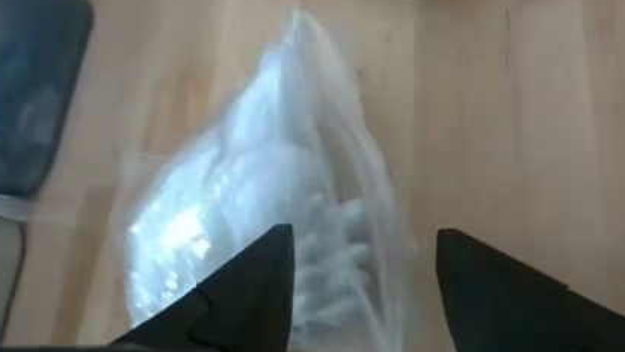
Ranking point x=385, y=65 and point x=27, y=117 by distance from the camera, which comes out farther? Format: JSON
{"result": "point x=27, y=117"}
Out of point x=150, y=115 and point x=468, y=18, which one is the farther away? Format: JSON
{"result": "point x=150, y=115"}
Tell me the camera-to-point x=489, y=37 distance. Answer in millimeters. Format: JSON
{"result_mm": 128}
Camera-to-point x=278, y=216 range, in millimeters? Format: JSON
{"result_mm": 132}
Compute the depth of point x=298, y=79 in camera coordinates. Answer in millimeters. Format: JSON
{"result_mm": 148}
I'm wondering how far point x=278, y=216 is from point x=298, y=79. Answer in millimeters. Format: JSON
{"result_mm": 44}
